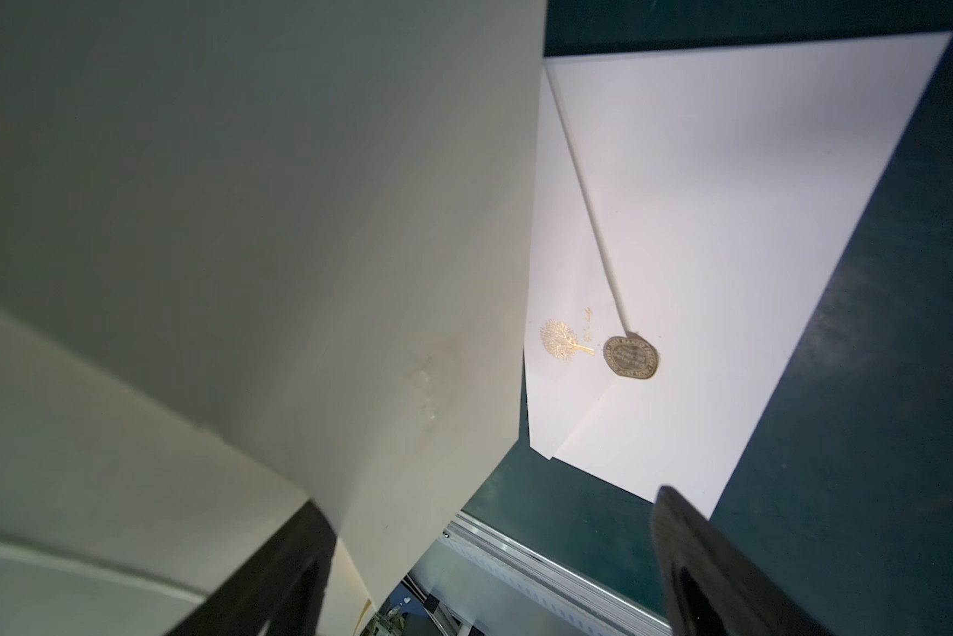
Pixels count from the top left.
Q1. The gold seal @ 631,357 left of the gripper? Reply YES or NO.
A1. NO.

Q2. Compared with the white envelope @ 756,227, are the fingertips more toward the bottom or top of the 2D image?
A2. Bottom.

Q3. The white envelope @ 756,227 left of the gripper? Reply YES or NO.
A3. NO.

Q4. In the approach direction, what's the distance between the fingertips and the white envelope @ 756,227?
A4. 5.4 cm.

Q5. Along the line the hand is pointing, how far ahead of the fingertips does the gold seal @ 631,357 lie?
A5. 8.2 cm.

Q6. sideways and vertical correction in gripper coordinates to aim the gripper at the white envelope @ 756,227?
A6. 8.6 cm right and 5.6 cm up.

